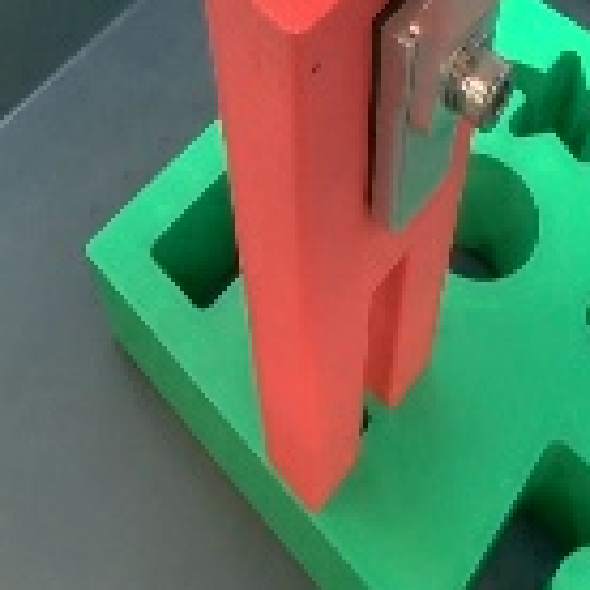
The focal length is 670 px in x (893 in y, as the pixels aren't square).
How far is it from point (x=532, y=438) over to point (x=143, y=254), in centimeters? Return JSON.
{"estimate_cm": 16}
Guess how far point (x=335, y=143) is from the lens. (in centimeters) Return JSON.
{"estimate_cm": 12}
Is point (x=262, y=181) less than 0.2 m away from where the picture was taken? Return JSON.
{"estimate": true}
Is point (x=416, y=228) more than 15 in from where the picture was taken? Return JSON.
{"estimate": false}
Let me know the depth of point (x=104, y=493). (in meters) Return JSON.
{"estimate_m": 0.28}
